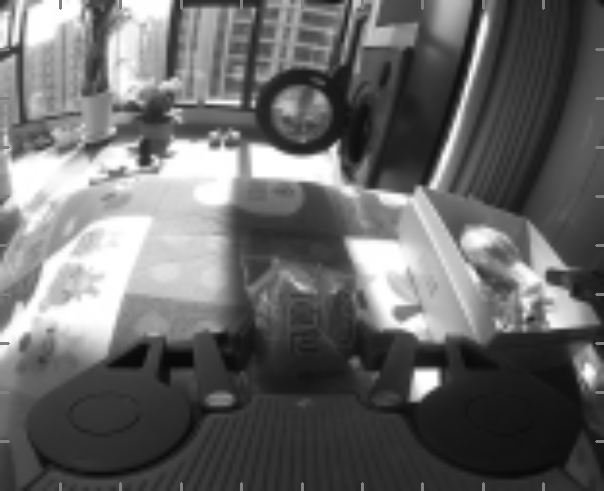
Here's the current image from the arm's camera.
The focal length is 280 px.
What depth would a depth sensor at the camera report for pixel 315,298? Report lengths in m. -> 0.123 meters.
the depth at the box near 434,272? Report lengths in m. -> 0.228 meters.
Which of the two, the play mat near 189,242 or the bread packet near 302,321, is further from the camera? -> The play mat.
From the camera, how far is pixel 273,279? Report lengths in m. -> 0.135 meters.
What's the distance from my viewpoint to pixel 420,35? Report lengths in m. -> 0.660 meters.
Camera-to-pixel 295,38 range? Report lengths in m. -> 1.781 meters.
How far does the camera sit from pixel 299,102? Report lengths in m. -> 1.374 meters.
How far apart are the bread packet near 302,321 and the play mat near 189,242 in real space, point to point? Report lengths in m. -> 0.166 meters.
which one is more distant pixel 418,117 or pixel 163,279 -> Pixel 418,117.
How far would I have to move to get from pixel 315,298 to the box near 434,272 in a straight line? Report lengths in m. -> 0.151 meters.
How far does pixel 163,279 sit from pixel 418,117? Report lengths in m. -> 0.801 meters.
